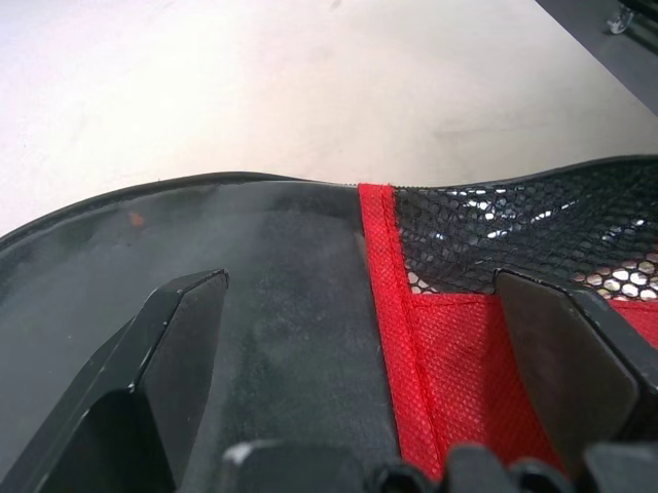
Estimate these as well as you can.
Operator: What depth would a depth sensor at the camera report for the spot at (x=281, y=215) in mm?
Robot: The spot at (x=281, y=215) has a depth from the camera of 136 mm.
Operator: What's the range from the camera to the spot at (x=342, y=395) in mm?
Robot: The spot at (x=342, y=395) has a depth from the camera of 98 mm.
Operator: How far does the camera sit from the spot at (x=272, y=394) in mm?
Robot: Measured from the camera, the spot at (x=272, y=394) is 102 mm away.
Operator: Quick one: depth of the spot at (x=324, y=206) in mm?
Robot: The distance between the camera and the spot at (x=324, y=206) comes out to 134 mm.
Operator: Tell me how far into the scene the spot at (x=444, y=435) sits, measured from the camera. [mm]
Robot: The depth at the spot at (x=444, y=435) is 88 mm.
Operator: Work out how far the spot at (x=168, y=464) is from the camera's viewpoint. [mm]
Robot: The distance between the lens and the spot at (x=168, y=464) is 66 mm.
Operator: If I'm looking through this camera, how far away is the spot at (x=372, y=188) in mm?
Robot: The estimated depth of the spot at (x=372, y=188) from the camera is 133 mm.
